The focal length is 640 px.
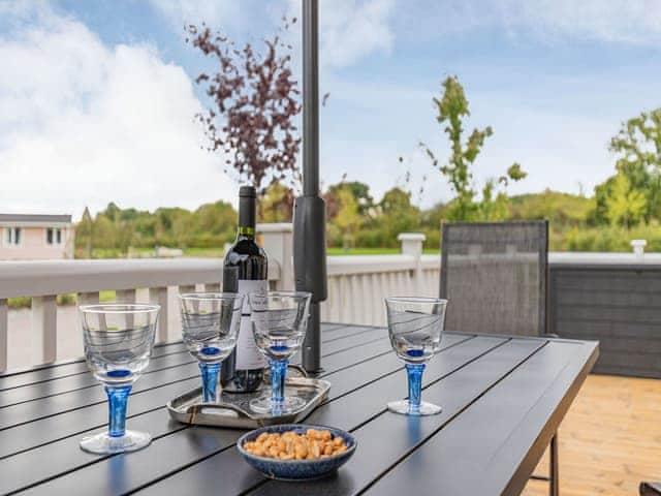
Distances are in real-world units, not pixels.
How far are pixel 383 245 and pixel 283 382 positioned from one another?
213 inches

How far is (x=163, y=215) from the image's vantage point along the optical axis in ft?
16.4

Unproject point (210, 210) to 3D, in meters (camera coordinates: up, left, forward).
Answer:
(0.31, 0.97, 5.21)

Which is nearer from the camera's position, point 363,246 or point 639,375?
point 639,375

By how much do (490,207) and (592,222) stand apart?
0.96 metres

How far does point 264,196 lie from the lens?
377 centimetres

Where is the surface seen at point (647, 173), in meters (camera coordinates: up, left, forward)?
(0.66, -2.79, 5.67)

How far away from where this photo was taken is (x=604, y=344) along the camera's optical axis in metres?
4.54

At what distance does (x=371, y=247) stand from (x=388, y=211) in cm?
46

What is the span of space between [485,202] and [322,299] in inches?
182

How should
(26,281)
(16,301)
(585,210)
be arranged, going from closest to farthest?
1. (26,281)
2. (16,301)
3. (585,210)

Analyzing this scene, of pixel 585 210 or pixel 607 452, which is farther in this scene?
pixel 585 210

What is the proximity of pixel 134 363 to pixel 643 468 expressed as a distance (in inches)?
100

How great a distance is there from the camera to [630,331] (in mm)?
4484

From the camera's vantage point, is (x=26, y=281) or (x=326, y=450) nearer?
(x=326, y=450)

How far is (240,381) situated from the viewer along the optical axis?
1036 mm

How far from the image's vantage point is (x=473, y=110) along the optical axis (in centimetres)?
620

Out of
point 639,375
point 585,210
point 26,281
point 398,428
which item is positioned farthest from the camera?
point 585,210

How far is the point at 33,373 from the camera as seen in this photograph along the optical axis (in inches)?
49.0

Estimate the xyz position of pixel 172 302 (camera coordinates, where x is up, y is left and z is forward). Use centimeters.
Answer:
(-24, 70, 286)

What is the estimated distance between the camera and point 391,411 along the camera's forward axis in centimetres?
97

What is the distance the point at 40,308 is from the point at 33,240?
1.60 meters

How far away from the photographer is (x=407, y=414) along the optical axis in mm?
958
